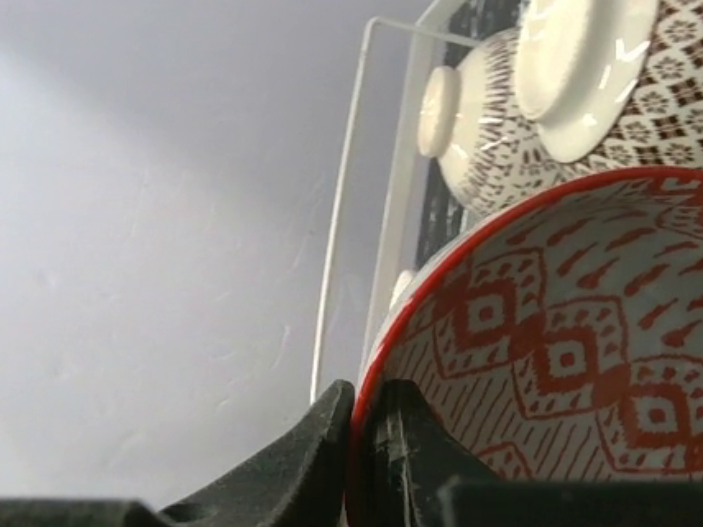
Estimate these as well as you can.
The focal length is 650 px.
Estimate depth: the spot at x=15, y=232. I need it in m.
0.751m
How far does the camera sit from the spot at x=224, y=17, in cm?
75.1cm
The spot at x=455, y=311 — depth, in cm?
15.5cm
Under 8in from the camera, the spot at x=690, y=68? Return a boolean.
True
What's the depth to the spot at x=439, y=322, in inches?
6.0in
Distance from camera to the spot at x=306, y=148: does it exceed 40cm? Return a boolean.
True
